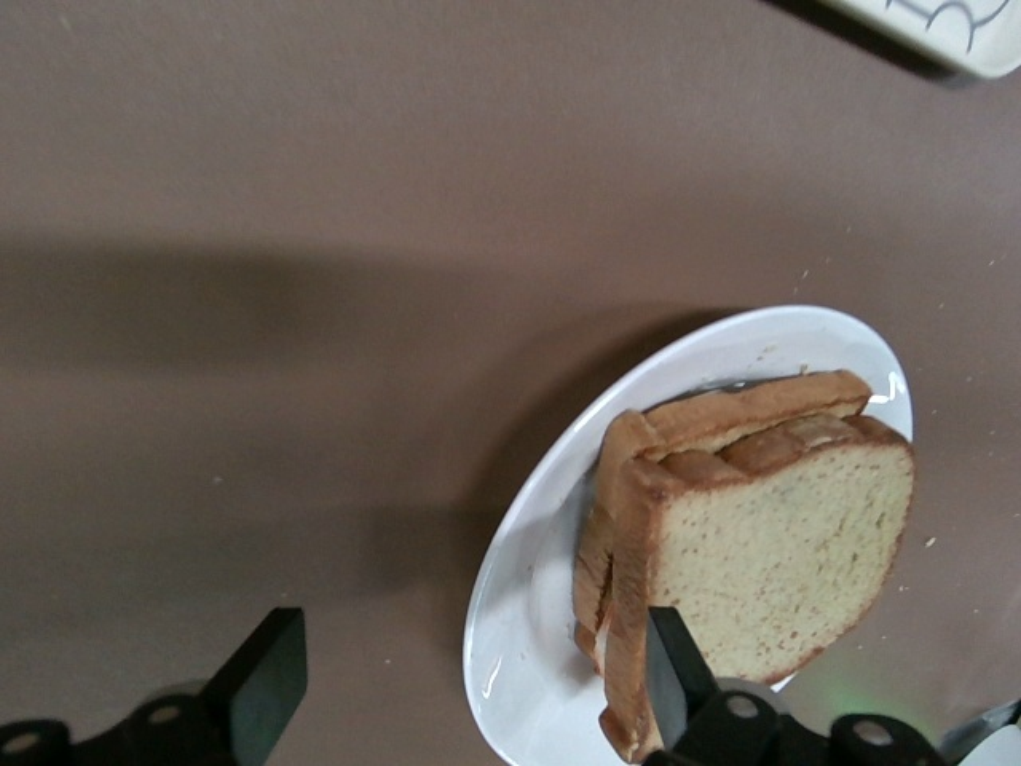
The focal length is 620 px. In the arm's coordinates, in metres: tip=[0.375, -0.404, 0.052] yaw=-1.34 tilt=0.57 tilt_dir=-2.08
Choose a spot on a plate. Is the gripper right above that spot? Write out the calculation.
Plate: at (536, 701)
Spot straight below the gripper: (412, 509)
Gap right in the picture ≈ 0.036 m
Gap up in the picture ≈ -0.095 m
Picture right, in the arm's axes = (cos(yaw), sin(yaw)) = (cos(-1.34), sin(-1.34)) = (0.229, -0.973)
Picture up, in the arm's axes = (-sin(yaw), cos(yaw)) = (0.973, 0.229)
Move = gap right * picture right + gap up * picture up = 0.036 * (0.229, -0.973) + (-0.095) * (0.973, 0.229) = (-0.084, -0.057) m
New position = tip + move = (0.375, -0.404) + (-0.084, -0.057) = (0.291, -0.461) m
Length of the move = sqrt((-0.084)^2 + (-0.057)^2) = 0.102 m
Lined up (within 0.02 m)? 0.102 >= 0.02, so no
